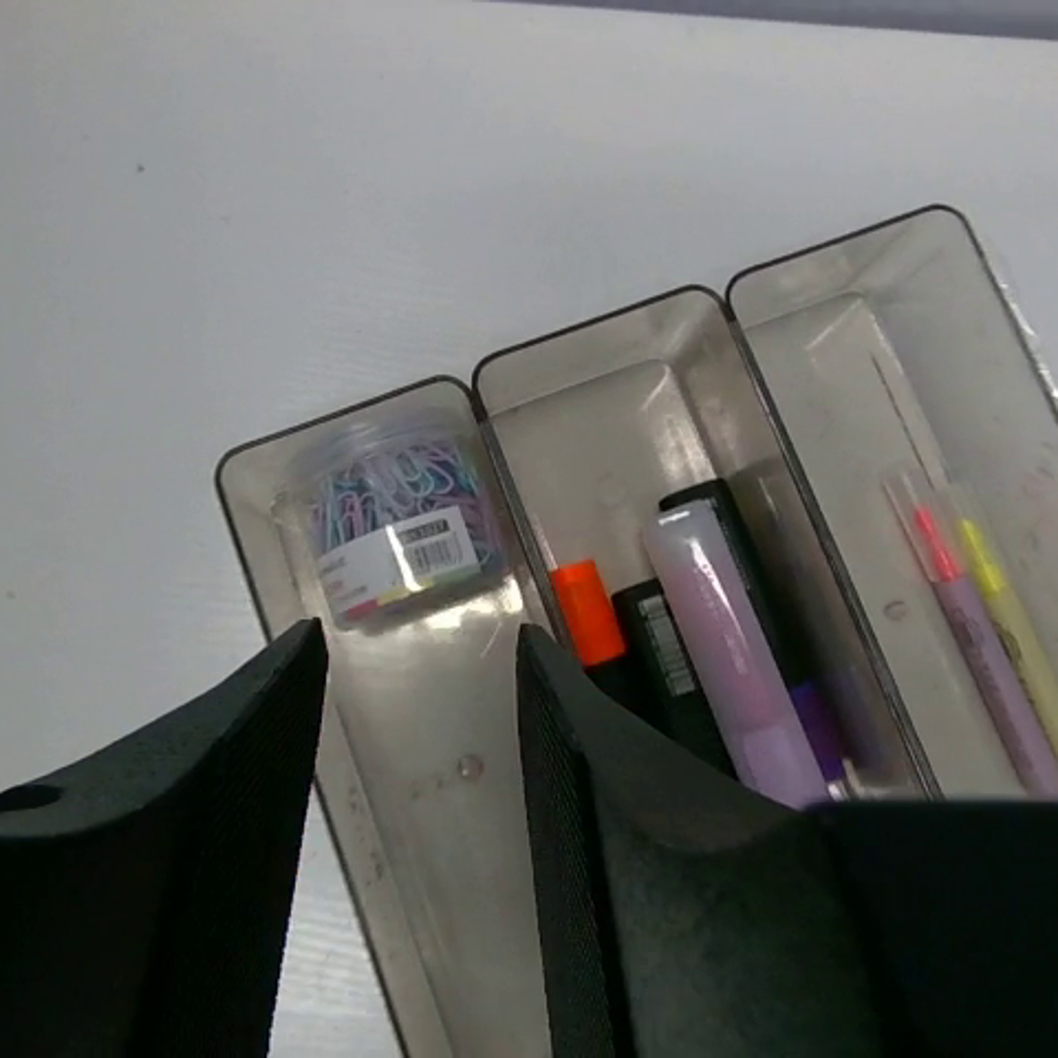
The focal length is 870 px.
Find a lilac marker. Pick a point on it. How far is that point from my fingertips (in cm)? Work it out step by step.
Where the fingertips would meet: at (416, 637), depth ≈ 14.9 cm
Lilac marker: at (730, 662), depth ≈ 26.6 cm
Forward = object depth − fingertip depth = 26.6 − 14.9 = 11.7 cm
Right of the fingertips ≈ 9.2 cm
Down from the fingertips ≈ 2.2 cm
Straight-line distance = √(forward² + right² + down²) = √(11.7² + 9.2² + 2.2²) = 15.0 cm
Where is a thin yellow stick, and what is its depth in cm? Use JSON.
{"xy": [1010, 640], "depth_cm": 29.1}
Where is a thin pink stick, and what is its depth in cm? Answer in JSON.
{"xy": [942, 563], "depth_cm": 29.6}
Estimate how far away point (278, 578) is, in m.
0.30
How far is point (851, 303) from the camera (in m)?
0.31
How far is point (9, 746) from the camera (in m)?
0.30
